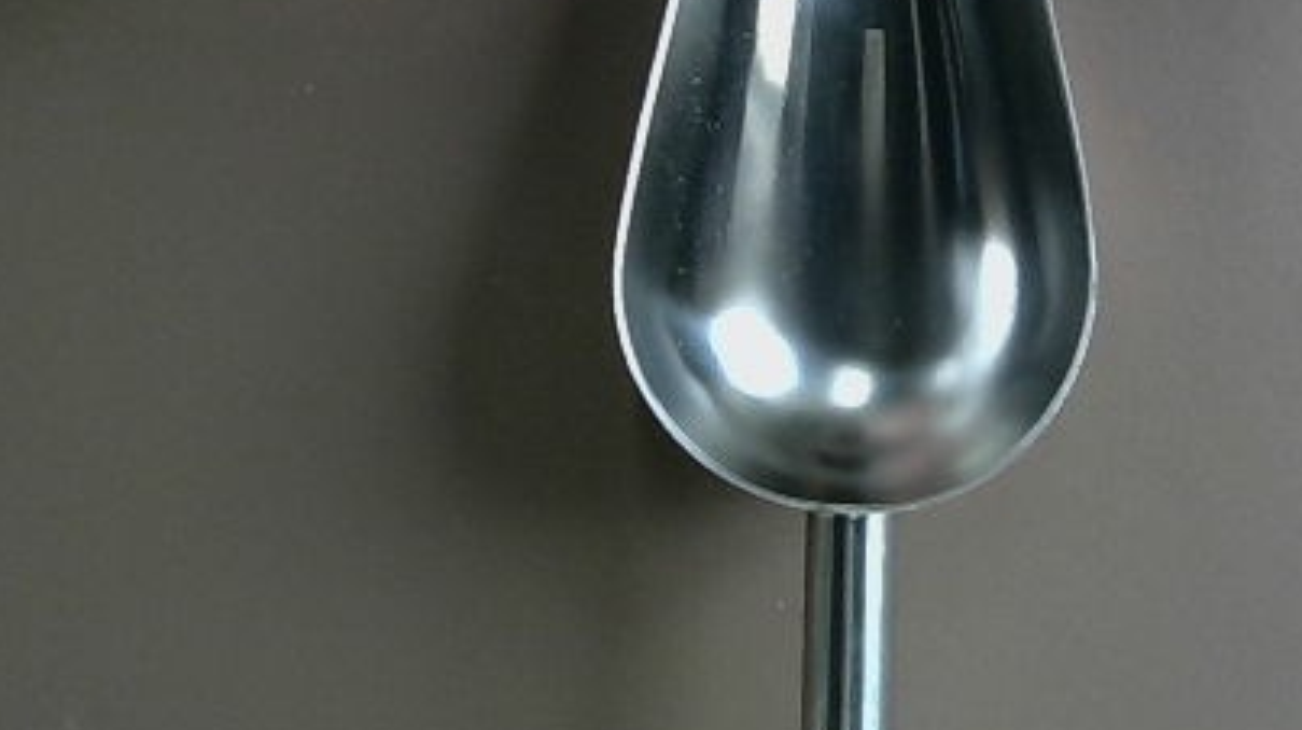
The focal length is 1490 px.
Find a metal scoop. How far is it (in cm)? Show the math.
Location: (854, 260)
Endpoints: (633, 377), (1020, 451)
Size in the image = sqrt((1020 - 633)^2 + (451 - 377)^2) = 394 px
True size: about 7.9 cm
Distance = focal length * true size / size in the image = 1490 * 7.9 / 394 = 29.9 cm
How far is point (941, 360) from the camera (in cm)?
32.2
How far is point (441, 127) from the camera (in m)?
0.342
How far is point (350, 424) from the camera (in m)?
0.344
